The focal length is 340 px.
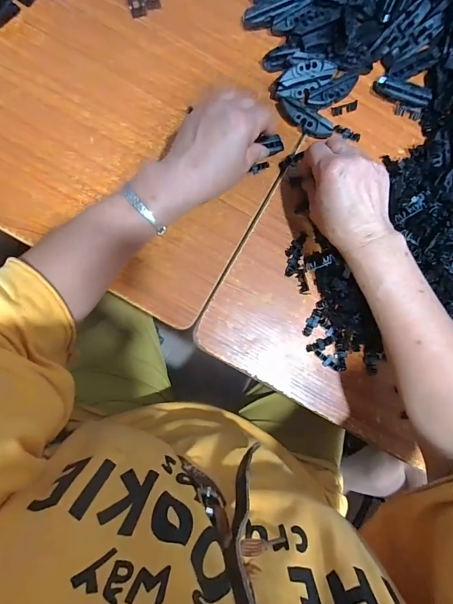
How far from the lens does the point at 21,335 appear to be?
0.263 meters

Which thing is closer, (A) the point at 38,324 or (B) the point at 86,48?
(A) the point at 38,324

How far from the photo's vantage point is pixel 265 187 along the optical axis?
40.6 centimetres

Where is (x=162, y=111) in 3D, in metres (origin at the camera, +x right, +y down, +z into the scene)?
(-0.077, -0.230, 0.405)

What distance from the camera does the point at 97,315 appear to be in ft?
1.494

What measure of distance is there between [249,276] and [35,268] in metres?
0.217

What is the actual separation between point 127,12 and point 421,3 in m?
0.351

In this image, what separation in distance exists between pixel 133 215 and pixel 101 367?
10.00 inches

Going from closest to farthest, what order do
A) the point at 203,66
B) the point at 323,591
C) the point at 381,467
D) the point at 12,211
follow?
the point at 323,591
the point at 12,211
the point at 203,66
the point at 381,467

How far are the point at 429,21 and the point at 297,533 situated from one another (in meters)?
0.559

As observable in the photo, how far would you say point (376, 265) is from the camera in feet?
1.008

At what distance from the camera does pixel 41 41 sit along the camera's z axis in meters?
0.406

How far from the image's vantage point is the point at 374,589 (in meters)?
0.211

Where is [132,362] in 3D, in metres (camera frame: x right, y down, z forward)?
(-0.137, 0.089, 0.491)

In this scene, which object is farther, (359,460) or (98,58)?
(359,460)

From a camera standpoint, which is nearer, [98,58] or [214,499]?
[214,499]

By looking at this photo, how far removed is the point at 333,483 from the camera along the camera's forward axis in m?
0.446

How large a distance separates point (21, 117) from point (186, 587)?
18.62 inches

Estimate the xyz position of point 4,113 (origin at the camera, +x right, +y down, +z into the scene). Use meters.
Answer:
(-0.257, -0.218, 0.389)

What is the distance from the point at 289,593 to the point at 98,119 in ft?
1.572

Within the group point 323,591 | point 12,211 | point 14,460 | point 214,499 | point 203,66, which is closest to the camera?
point 14,460

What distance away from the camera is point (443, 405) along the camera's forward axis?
27.3 cm

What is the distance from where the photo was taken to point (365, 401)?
395mm
